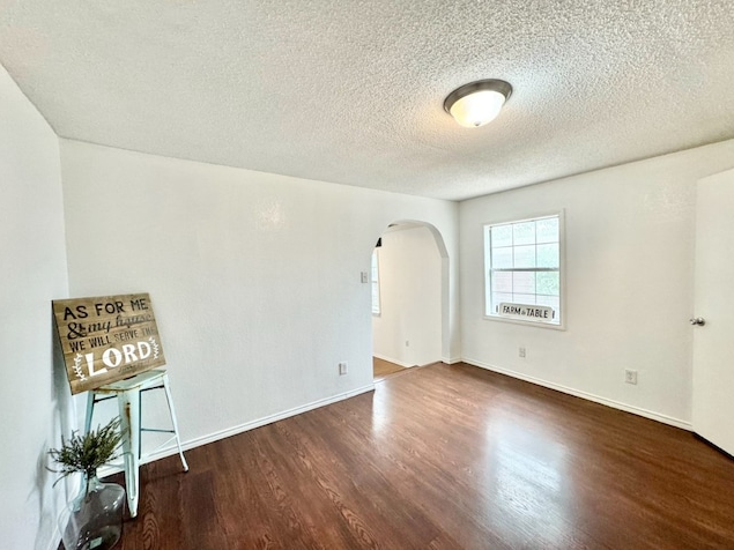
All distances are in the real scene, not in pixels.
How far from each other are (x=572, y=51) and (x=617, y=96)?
1.97 ft

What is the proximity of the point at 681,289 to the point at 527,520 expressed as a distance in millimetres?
2261

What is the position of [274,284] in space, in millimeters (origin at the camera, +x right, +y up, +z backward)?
(-858, -91, -2833)

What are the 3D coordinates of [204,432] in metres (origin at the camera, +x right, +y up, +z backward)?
(-1.33, -1.29, -2.49)

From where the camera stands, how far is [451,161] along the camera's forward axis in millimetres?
2610

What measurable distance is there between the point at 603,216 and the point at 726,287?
1052 mm

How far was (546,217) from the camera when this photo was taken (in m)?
3.42

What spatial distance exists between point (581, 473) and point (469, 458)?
71 centimetres

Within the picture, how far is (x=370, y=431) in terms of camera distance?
8.57 feet

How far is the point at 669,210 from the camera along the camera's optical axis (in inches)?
100

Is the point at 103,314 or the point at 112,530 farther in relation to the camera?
the point at 103,314

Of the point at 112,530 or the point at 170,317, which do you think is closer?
the point at 112,530

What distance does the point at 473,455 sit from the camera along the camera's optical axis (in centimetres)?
224

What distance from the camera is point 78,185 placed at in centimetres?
201

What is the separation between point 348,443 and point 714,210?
3240 mm

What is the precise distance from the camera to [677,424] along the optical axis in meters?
2.54

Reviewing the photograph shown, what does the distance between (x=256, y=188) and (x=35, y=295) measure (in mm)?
1621

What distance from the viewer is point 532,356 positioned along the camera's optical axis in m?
3.56

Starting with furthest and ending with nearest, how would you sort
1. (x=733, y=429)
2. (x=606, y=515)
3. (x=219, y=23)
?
(x=733, y=429), (x=606, y=515), (x=219, y=23)

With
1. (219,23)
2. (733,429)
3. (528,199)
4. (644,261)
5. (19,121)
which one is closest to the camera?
(219,23)

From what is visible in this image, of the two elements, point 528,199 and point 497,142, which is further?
point 528,199

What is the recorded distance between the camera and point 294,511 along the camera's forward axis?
1.78m

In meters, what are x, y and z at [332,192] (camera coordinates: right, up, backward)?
(-0.36, 0.85, -3.16)
